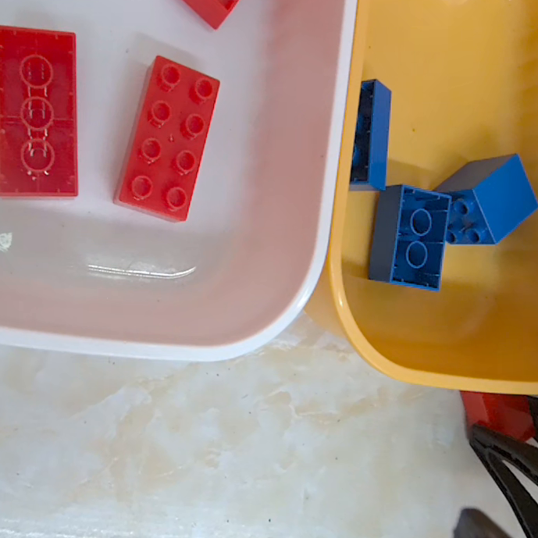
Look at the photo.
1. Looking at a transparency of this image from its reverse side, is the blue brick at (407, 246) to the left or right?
Left.
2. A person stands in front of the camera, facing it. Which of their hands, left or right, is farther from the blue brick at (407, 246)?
Right.
